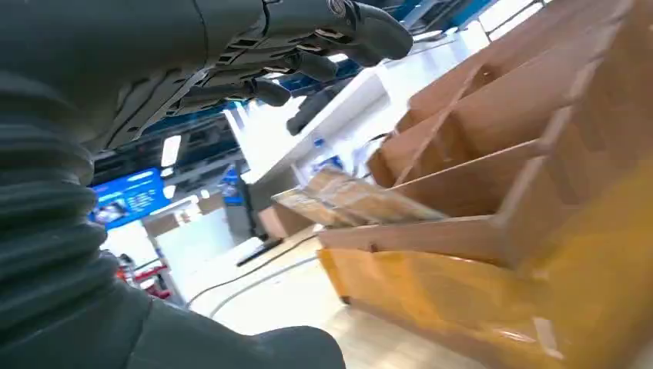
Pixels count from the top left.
Measured point to point, the surface at (583, 304) and the cards near (355, 200) are 3.7 inches apart.
The distance from the surface at (534, 272) to the surface at (546, 196) is 1.0 inches.
From the lens, the cards near (355, 200) is about 6.1 inches away.
The surface at (446, 275) is farther from the camera than the surface at (583, 304) by 1.2 inches.
The camera sees the surface at (558, 232) at a depth of 4.2 inches.
Measured in 3D, the distance from the surface at (446, 275) to the surface at (558, 232) is 1.8 inches.
Seen from the camera, the surface at (386, 264) lies at a depth of 7.3 inches.
The z-distance from the camera to the surface at (490, 254) is 4.4 inches.
